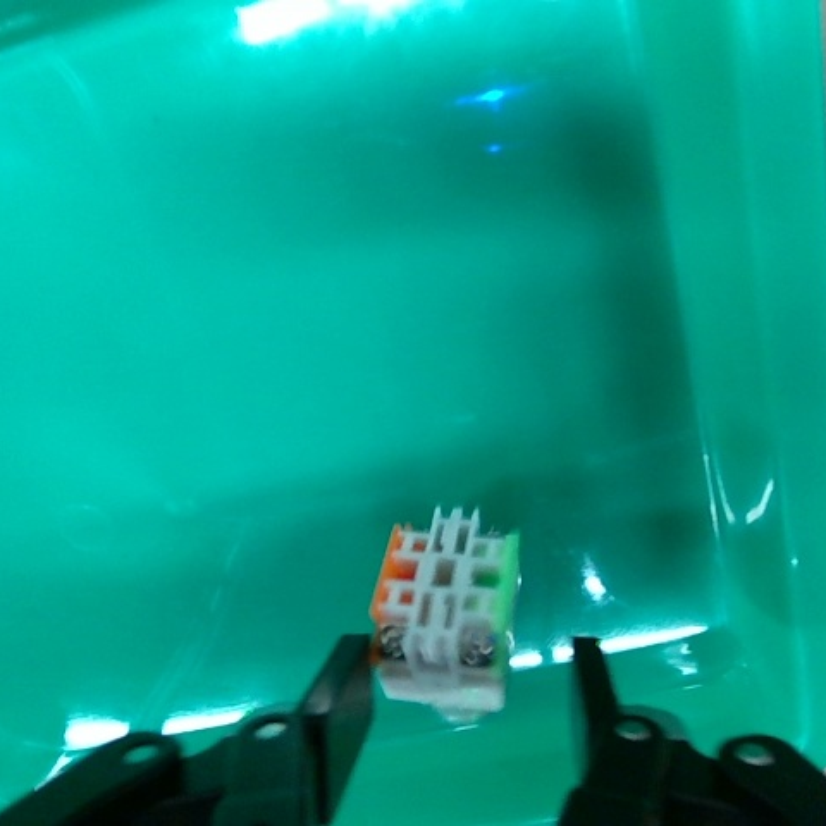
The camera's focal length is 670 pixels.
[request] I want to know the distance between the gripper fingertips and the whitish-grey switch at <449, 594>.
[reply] 2.4 cm, roughly.
